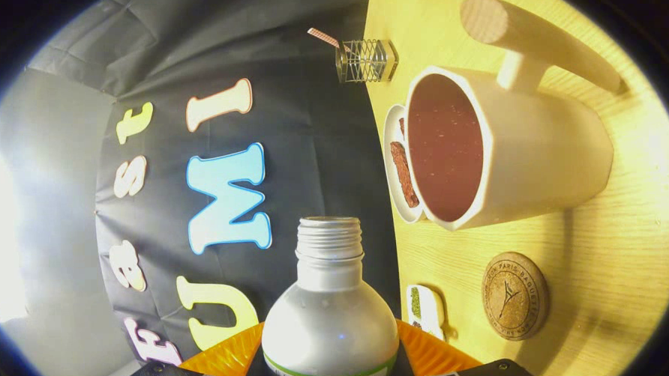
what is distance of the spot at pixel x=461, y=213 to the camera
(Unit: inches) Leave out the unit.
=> 4.4
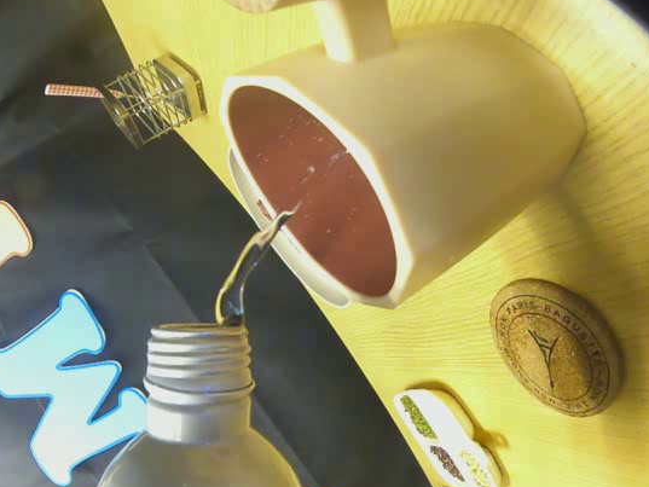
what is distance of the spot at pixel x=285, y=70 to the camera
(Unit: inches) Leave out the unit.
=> 3.5
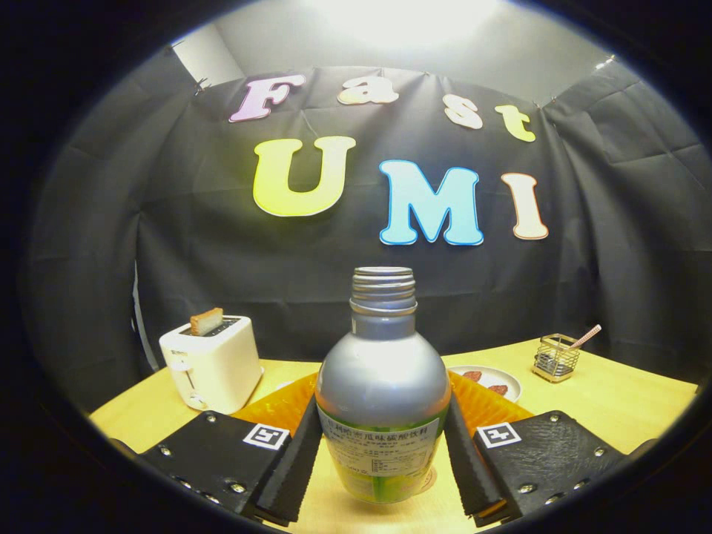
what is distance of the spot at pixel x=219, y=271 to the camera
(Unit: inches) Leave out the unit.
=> 24.5
